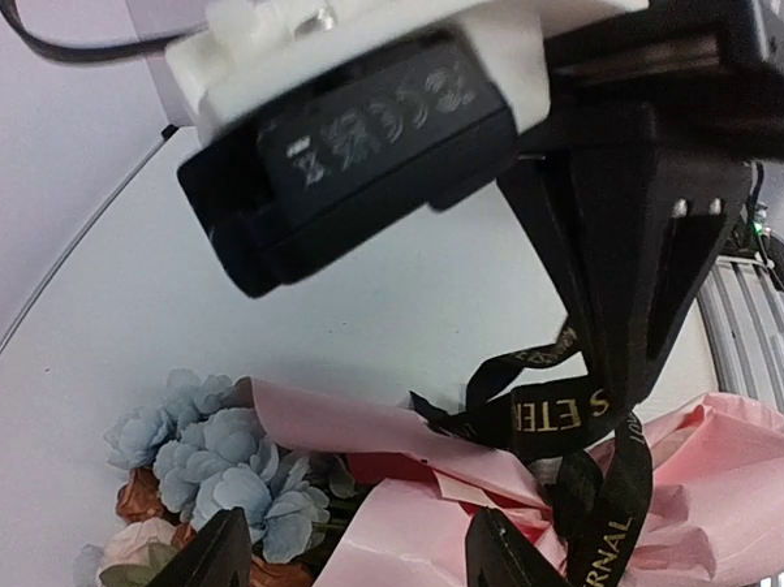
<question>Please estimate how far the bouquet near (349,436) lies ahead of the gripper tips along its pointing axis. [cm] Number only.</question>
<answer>10</answer>
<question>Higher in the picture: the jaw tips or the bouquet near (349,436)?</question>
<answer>the bouquet near (349,436)</answer>
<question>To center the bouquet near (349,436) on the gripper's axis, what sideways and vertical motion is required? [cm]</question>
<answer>left: 1, down: 6</answer>
